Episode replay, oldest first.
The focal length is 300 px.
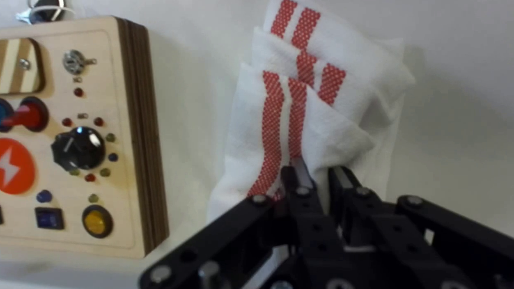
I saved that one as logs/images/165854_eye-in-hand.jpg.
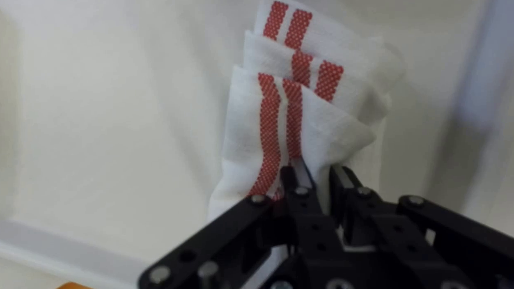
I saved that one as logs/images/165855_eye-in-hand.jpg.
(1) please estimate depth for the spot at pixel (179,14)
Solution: About 195mm.
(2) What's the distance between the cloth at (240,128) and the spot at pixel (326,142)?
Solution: About 47mm.
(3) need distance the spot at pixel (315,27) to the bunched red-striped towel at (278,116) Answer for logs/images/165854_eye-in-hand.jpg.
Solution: About 47mm.
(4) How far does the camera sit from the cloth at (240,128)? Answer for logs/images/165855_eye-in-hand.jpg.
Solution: About 165mm.
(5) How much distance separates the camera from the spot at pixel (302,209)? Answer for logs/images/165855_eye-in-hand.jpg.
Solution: About 115mm.
